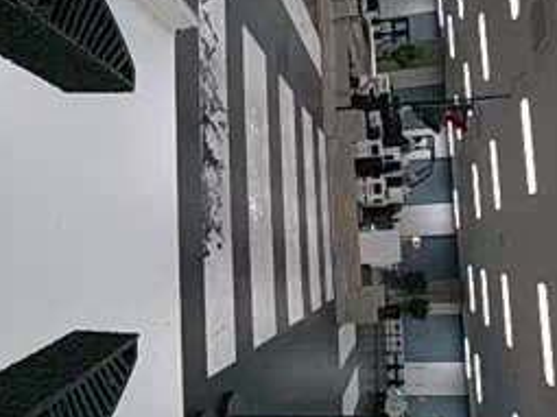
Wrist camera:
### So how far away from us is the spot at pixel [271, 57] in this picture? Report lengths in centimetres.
411.6 cm.

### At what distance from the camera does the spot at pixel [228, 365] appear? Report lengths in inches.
Around 107.3 in.

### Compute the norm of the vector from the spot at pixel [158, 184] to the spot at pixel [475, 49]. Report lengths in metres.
Estimated: 10.214 m.

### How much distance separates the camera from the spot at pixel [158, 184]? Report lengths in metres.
Around 0.588 m.

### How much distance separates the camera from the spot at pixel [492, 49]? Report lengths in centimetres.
I'd estimate 776.5 cm.

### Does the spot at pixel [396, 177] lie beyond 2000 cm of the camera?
No.

